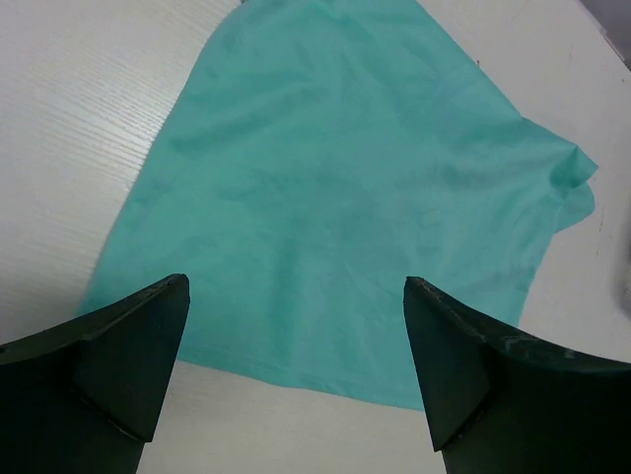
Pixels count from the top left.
What depth does the camera see the point at (209, 432) at, in cm? Leave out the unit.
29.7
Length of the straight line joining the point at (624, 237) and the point at (539, 118), in cm? Leave out the unit.
26.3
How far is the point at (209, 432) located from the point at (503, 193), in cm? Leave out the unit.
38.5
